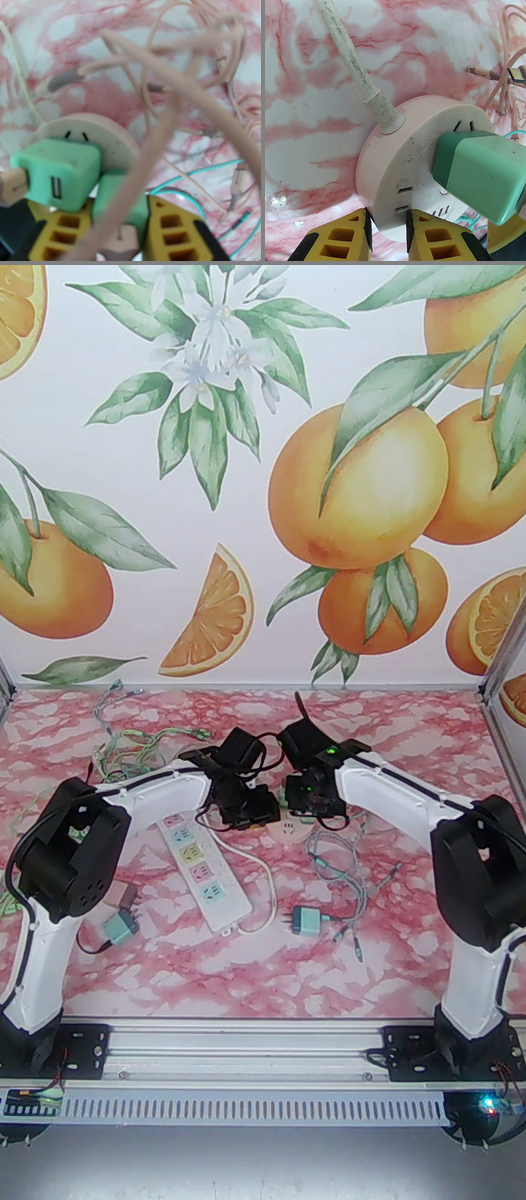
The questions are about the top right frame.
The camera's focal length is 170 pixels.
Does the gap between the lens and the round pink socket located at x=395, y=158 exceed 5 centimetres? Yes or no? yes
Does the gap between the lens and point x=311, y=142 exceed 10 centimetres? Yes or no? no
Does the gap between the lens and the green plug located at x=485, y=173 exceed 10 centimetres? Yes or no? no
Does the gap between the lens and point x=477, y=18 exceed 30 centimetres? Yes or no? no
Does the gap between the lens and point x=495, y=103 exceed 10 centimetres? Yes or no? yes
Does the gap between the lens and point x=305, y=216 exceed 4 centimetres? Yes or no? yes
